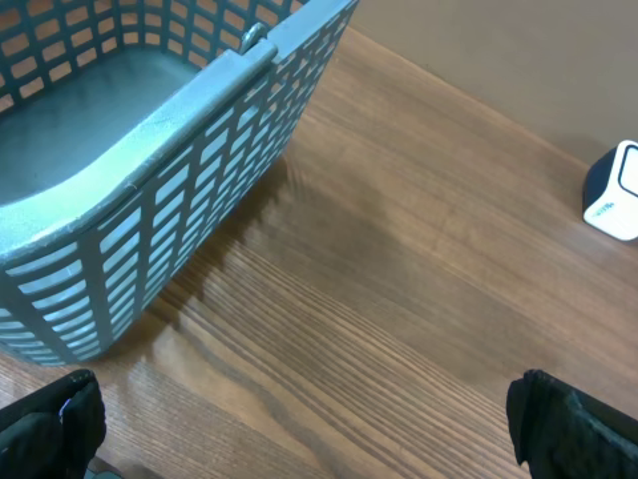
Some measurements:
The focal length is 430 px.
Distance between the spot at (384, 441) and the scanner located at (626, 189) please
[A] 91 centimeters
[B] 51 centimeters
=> B
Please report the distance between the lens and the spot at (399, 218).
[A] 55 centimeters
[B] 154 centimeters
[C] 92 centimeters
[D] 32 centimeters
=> A
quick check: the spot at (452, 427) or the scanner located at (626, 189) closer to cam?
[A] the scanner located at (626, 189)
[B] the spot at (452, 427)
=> B
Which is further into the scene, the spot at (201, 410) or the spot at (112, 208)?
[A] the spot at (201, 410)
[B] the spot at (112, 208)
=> A
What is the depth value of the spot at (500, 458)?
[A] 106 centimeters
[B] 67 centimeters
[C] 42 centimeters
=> C
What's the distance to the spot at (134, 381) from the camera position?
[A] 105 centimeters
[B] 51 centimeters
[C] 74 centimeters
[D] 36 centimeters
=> D
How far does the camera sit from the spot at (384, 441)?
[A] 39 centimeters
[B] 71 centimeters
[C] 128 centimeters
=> A
